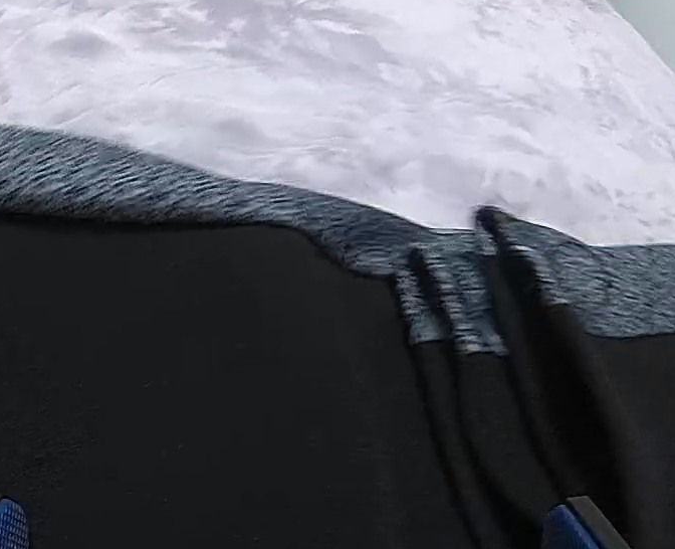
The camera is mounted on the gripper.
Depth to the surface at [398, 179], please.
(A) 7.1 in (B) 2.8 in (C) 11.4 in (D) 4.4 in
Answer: C
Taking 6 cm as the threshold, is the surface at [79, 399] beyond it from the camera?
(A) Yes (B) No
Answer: A
